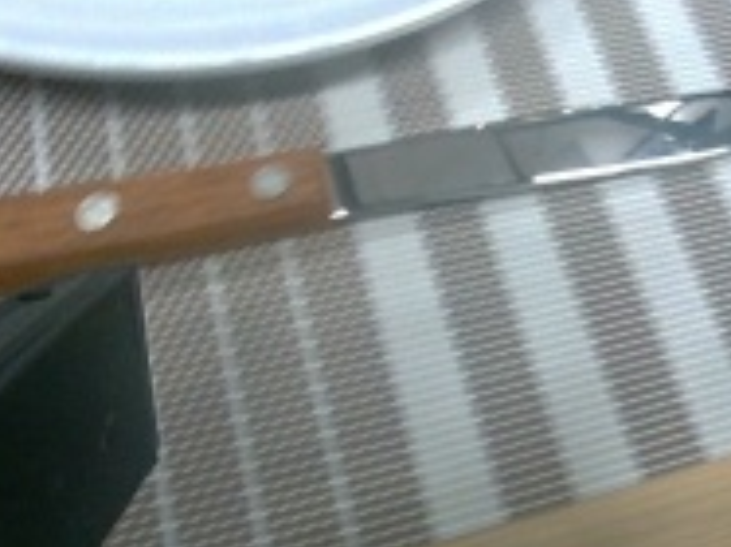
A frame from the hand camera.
What's the distance from my viewpoint to pixel [686, 427]? 134 mm
What is the depth value of pixel [232, 404]? 138 mm
depth of pixel [299, 369] 140 mm
how far away is pixel [318, 181] from the camera in this shot 144 mm
